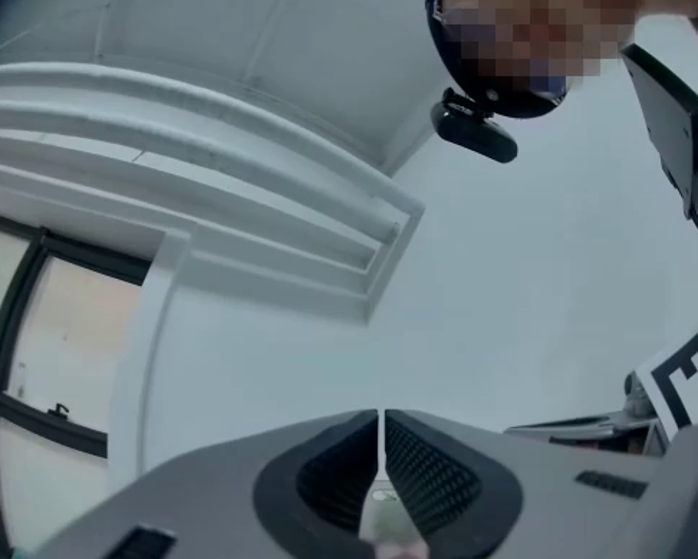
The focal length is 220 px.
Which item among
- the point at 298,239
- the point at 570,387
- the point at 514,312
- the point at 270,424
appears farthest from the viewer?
the point at 298,239

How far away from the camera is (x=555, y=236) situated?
44.2 cm

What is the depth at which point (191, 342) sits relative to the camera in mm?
711

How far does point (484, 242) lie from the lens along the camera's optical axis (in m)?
0.656

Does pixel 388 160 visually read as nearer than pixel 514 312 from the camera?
No

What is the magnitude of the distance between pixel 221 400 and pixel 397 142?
2.221m

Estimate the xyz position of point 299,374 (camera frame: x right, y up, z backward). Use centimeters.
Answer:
(-22.1, -40.0, -87.7)

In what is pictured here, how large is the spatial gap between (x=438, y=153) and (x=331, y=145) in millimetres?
639

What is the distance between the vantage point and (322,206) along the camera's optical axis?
3.351ft

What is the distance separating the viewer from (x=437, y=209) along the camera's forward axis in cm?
92.8

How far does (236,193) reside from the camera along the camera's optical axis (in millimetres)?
944

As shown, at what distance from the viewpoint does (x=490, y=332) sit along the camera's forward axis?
0.545m

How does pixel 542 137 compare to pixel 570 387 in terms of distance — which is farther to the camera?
pixel 542 137

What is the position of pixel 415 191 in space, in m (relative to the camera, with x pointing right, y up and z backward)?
(0.351, 0.488, -1.121)

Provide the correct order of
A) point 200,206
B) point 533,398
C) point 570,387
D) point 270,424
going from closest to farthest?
point 570,387 → point 533,398 → point 270,424 → point 200,206

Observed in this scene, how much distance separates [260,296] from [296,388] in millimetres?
424

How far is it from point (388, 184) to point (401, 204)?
0.188m

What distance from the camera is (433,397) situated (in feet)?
2.121

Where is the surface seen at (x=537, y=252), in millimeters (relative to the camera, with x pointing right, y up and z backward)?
(529, 94, -480)

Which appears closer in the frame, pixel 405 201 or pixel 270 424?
pixel 270 424

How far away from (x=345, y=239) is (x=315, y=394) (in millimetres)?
835

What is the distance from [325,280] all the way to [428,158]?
2.942ft

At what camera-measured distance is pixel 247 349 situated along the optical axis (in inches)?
32.04
